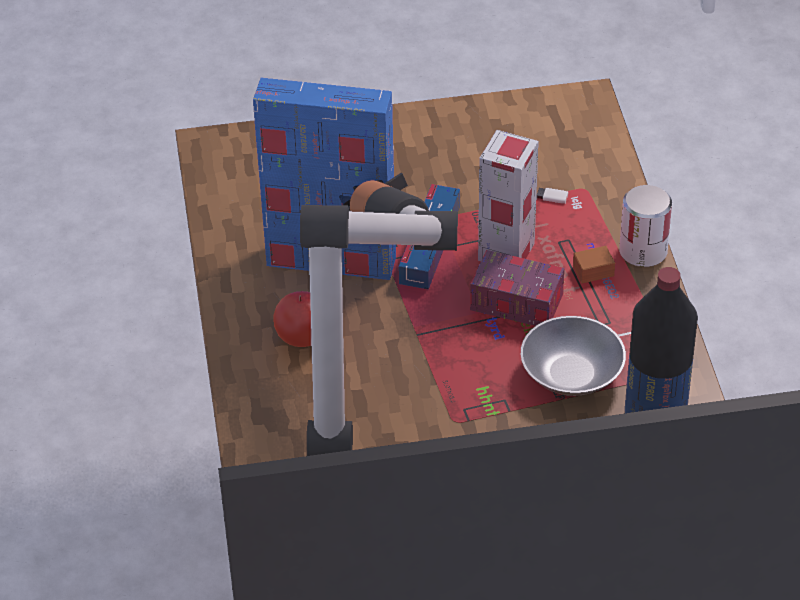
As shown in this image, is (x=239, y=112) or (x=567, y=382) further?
(x=239, y=112)

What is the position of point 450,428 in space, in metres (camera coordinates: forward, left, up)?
(3.148, -0.072, -0.184)

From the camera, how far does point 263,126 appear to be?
10.430 feet

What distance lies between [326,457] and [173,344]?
175.9cm

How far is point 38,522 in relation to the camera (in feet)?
13.11

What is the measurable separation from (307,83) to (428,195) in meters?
0.35

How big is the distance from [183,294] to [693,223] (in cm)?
105.4

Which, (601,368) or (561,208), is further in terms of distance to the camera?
(561,208)

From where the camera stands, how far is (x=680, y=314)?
293.9cm

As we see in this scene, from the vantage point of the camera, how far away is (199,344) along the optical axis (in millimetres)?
4303

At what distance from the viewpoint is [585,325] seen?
3.24 metres

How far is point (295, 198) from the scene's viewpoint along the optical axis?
128.77 inches

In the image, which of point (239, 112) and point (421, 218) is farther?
point (239, 112)

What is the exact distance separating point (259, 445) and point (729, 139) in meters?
1.89

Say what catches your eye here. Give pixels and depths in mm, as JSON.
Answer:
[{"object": "bottle", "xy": [661, 347], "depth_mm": 2957}, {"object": "bowl", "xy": [573, 355], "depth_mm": 3238}]

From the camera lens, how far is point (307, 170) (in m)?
3.23

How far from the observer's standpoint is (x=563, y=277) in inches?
129.97

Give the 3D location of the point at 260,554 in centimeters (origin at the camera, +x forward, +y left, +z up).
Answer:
(267.1, 16.9, -30.9)
